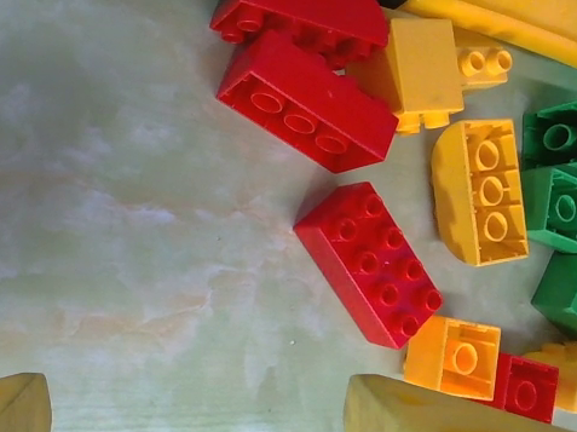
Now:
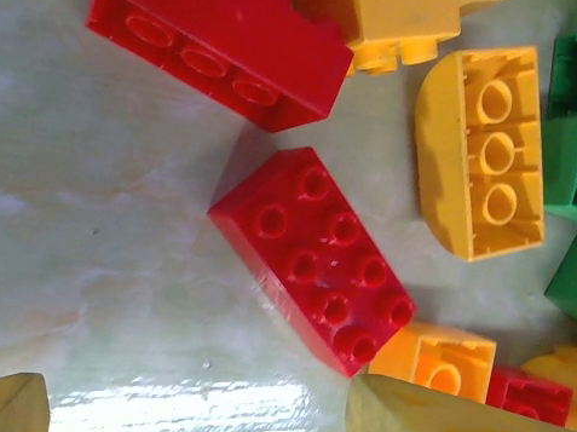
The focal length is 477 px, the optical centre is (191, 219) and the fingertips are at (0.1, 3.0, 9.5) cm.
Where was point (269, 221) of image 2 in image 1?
[345, 229]
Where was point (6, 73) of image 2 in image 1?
[166, 127]
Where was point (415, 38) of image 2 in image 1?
[434, 111]
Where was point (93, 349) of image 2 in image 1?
[215, 325]
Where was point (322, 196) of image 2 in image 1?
[378, 214]
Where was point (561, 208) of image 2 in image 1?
[539, 232]
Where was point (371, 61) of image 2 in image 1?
[406, 125]
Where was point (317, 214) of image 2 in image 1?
[375, 227]
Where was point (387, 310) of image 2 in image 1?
[424, 297]
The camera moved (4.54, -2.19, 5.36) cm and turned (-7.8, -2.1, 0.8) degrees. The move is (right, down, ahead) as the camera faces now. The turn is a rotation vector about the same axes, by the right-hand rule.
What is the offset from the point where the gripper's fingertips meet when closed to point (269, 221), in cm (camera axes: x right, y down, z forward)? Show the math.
In image 1: (345, 229)
Lens distortion: small
With the camera's turn undone = (345, 229) rotated by (7.8, 2.1, -0.8) degrees = (365, 161)
Parallax in x = 365 - 269 = 96 px
Pixels from centre = 365 - 191 = 174 px
Depth = (focal length · move right - pixels from centre · move ahead) / parallax = (477 · 4.54 - 174 · 5.36) / 96 = (2165.58 - 932.64) / 96 = 1232.94 / 96 = 12.8 cm
Right of the camera = (x - centre x) · depth / focal length = (269 - 191) · 12.8 / 477 = 2.1 cm
Down from the camera = (y - centre y) · depth / focal length = (221 - 219) · 12.8 / 477 = 0.1 cm
From the fingertips = (right, down, depth) - fingertips = (2.1, 0.1, 12.8) - (0.1, 3.0, 9.5) = (2.0, -2.9, 3.3) cm
If I closed now, would that point be between the fingertips? no
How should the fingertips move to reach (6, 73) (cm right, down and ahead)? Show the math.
In image 1: (166, 127)
Lens distortion: small
With the camera's turn undone = (166, 127) rotated by (7.8, 2.1, -0.8) degrees = (181, 58)
Parallax in x = 181 - 6 = 175 px
Pixels from centre = 181 - 191 = -10 px
Depth = (focal length · move right - pixels from centre · move ahead) / parallax = (477 · 4.54 - (-10) · 5.36) / 175 = (2165.58 - (-53.6)) / 175 = 2219.18 / 175 = 12.7 cm
Right of the camera = (x - centre x) · depth / focal length = (6 - 191) · 12.7 / 477 = -4.9 cm
Down from the camera = (y - centre y) · depth / focal length = (73 - 219) · 12.7 / 477 = -3.9 cm
From the fingertips = (right, down, depth) - fingertips = (-4.9, -3.9, 12.7) - (0.1, 3.0, 9.5) = (-5.0, -6.9, 3.2) cm
If I closed now, would that point be between the fingertips? no
